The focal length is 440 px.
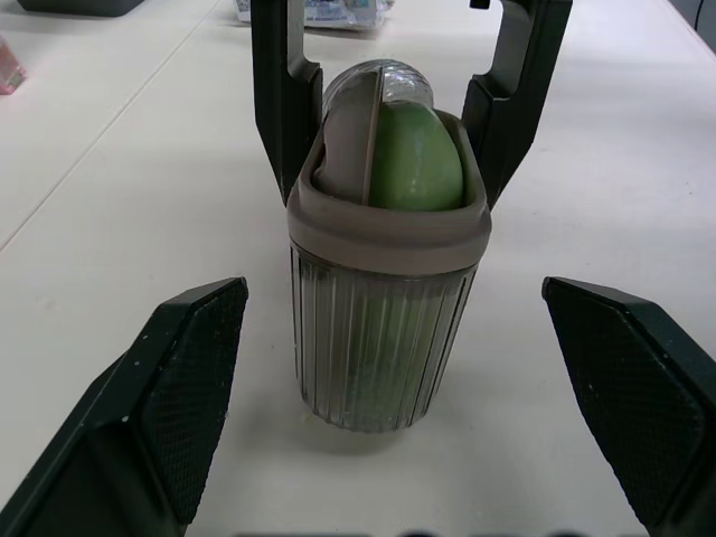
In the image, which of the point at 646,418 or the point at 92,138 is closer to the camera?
the point at 646,418

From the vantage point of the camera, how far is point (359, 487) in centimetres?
11.2

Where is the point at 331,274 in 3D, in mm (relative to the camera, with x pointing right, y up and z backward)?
(-6, -2, -89)

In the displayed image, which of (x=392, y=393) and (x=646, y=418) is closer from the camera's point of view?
(x=646, y=418)

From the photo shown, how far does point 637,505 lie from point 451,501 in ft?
0.169

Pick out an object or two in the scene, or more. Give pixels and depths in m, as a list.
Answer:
- green soap bar (415, 158): 0.083 m
- soap case (383, 293): 0.089 m

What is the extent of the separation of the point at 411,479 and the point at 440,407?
0.070 feet

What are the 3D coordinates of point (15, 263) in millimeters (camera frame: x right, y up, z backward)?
(-140, 1, -176)

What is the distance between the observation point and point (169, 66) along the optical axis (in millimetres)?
298

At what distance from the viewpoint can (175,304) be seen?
0.248ft

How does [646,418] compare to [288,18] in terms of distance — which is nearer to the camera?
[646,418]

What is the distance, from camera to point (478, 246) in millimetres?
90

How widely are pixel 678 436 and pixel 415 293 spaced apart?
4.8cm

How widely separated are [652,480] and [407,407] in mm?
60

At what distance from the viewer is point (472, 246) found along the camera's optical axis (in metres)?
0.089

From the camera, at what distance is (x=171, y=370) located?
2.53 inches

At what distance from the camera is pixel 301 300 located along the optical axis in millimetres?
103

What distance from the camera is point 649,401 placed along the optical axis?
0.066 meters
